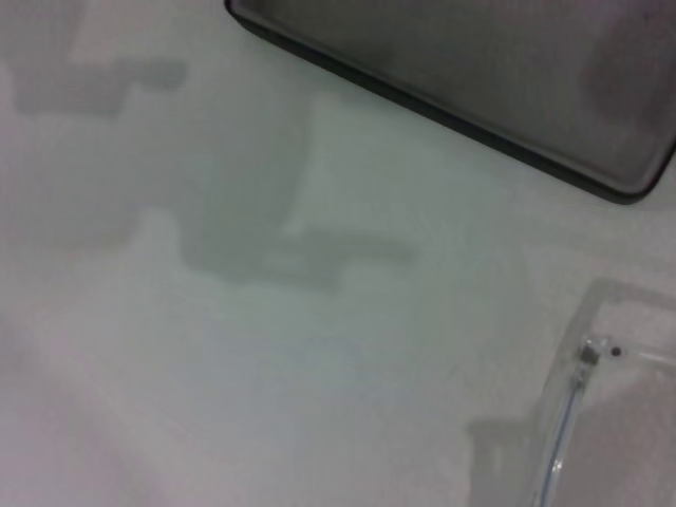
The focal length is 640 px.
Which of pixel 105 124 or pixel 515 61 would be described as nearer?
pixel 515 61

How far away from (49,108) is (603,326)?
0.751 ft

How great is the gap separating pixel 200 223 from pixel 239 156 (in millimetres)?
29

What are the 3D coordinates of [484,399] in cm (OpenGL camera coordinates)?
(4.4, -4.6, -20.5)

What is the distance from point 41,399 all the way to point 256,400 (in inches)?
3.56

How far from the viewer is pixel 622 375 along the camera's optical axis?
195 mm

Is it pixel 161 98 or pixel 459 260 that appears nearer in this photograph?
pixel 459 260

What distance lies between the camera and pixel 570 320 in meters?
0.200

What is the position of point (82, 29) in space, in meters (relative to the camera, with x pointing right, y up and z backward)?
(-0.108, 0.094, -0.267)

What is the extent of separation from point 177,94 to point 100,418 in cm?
12.7

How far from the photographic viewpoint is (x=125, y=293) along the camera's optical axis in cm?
24.7

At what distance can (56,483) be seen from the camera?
245 millimetres

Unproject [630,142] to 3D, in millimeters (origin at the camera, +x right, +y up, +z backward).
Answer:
(88, 35, -199)

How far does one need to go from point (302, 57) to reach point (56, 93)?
0.109 m

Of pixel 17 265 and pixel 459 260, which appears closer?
pixel 459 260

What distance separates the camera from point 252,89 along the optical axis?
241 mm

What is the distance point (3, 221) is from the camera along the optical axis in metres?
0.267

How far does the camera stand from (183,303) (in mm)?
239

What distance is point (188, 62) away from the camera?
0.250 metres

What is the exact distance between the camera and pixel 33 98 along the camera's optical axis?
27.0 centimetres
